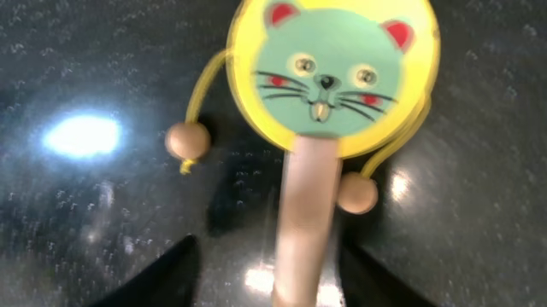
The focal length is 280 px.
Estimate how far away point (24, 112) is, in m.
0.101
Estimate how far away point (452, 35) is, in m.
0.075
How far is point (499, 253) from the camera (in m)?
0.092
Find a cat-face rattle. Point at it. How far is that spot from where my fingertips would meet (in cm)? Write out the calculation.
Where the fingertips would meet: pixel (272, 242), depth ≈ 9.9 cm
Cat-face rattle: pixel (318, 73), depth ≈ 7.0 cm
Ahead = object depth - fingertip depth = 7.0 - 9.9 = -2.9 cm
Right of the fingertips ≈ 1.1 cm
Down from the fingertips ≈ -5.1 cm
Straight-line distance = √(ahead² + right² + down²) = √((-2.9)² + 1.1² + (-5.1)²) = 6.0 cm
